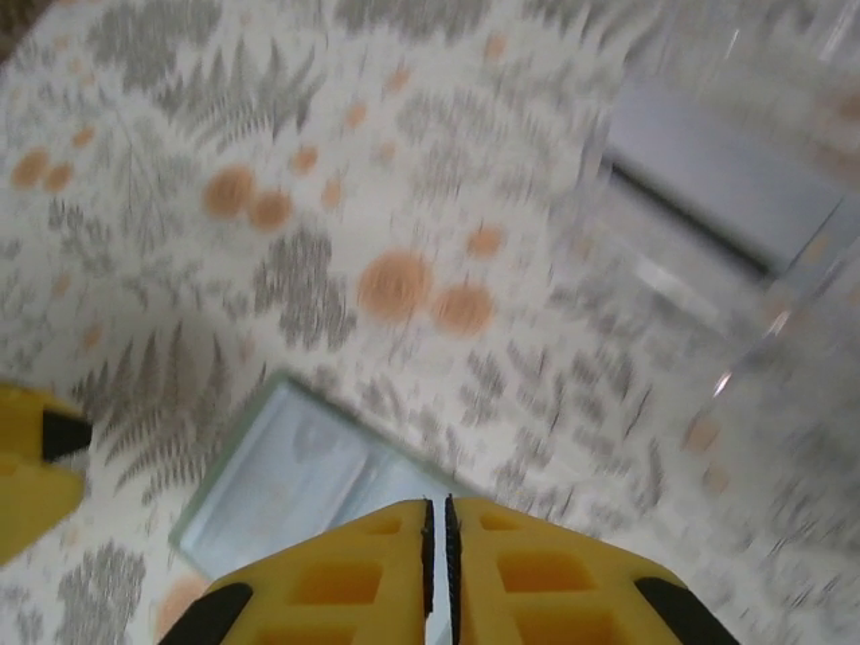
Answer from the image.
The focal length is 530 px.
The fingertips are 144 mm off the table.
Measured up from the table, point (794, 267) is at 43 mm.
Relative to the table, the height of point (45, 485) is 93 mm.
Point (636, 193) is 30 mm above the table.
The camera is 239 mm above the table.
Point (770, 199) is 61 mm above the table.
